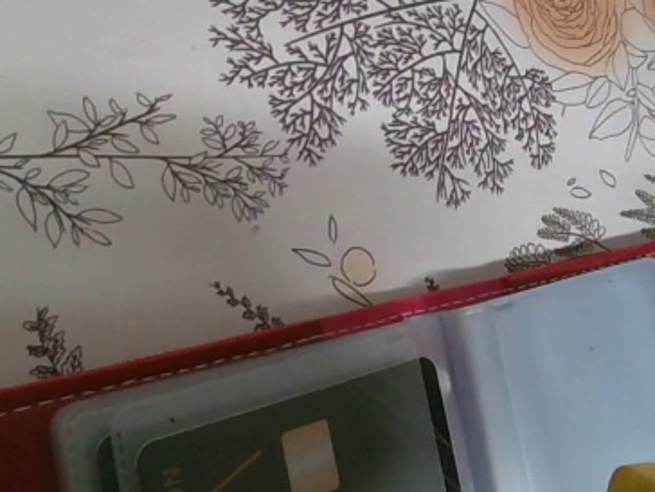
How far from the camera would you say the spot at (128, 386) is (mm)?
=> 103 mm
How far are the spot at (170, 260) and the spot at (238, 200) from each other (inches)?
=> 0.6 in
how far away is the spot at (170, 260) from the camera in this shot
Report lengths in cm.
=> 11.3 cm
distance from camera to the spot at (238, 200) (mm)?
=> 120 mm
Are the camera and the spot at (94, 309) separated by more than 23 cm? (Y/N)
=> N
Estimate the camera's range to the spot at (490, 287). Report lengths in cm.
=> 14.1 cm
